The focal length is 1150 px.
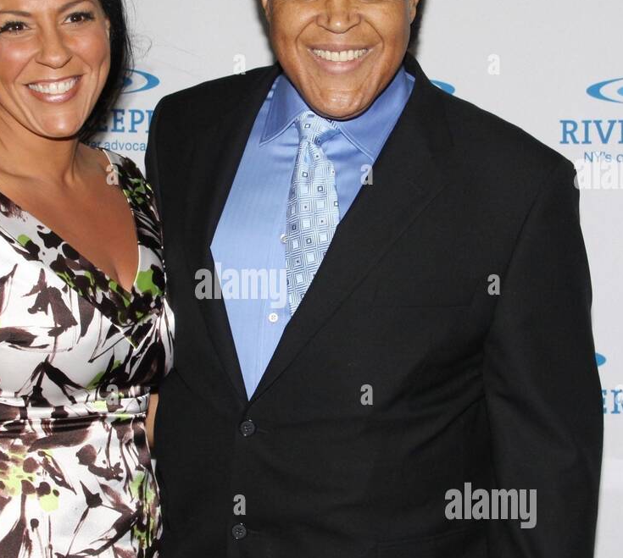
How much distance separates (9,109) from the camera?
1963 mm

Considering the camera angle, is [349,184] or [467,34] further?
[467,34]

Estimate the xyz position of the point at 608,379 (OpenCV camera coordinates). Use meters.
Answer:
(0.77, 0.26, 3.02)

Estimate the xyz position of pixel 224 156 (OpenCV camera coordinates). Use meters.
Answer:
(-0.16, -0.22, 2.09)

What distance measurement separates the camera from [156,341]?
1963 millimetres

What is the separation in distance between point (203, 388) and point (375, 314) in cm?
33

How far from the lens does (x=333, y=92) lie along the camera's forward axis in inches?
76.5

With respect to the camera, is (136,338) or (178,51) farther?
(178,51)

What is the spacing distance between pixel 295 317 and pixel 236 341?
130mm

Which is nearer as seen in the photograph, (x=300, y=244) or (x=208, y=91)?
(x=300, y=244)

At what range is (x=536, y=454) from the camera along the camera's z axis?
1856 millimetres

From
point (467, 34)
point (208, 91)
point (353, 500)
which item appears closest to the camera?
point (353, 500)

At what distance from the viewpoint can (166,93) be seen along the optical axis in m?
3.05

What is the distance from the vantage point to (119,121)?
3.07 meters

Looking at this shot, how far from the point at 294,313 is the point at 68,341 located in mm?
367

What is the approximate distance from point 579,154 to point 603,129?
9cm

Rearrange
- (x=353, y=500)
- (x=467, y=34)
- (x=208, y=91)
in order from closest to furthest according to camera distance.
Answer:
(x=353, y=500) → (x=208, y=91) → (x=467, y=34)

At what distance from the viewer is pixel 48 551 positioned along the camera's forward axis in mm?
1801

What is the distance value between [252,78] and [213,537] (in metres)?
0.90

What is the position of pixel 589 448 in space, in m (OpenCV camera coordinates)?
(0.45, 0.28, 1.89)

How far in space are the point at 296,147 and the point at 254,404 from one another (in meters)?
0.48

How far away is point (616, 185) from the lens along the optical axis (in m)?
2.99

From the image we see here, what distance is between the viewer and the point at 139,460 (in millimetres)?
1952
